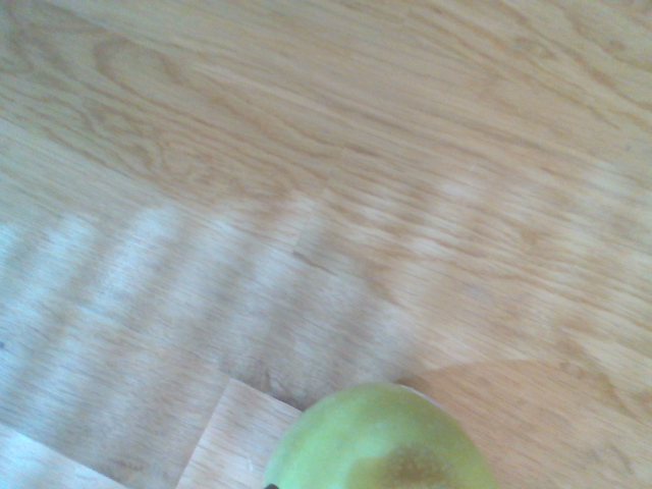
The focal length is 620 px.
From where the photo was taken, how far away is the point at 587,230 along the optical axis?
240mm

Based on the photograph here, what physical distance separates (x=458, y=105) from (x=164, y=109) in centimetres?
11.7

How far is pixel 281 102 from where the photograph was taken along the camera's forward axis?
246 mm

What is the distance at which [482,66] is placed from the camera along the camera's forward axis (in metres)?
0.248

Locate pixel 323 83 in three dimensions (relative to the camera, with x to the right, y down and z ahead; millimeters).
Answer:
(-2, -62, 247)

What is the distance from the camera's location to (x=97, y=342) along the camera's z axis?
23.5 centimetres

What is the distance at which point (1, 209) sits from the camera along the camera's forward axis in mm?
240

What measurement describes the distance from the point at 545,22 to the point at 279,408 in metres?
0.184

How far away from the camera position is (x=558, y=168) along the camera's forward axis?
0.243 meters

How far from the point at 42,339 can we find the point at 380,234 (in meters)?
0.134

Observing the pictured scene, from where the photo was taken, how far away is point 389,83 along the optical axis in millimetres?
247

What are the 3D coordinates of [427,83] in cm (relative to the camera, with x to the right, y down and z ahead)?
(4.0, -6.2, 24.7)

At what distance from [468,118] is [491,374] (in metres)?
0.100

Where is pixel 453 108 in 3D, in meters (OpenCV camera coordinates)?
(0.050, -0.052, 0.246)

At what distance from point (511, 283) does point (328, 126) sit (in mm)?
94

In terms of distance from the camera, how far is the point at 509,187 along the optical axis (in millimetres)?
243

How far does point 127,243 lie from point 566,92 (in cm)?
18.2

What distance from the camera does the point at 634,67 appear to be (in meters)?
0.248
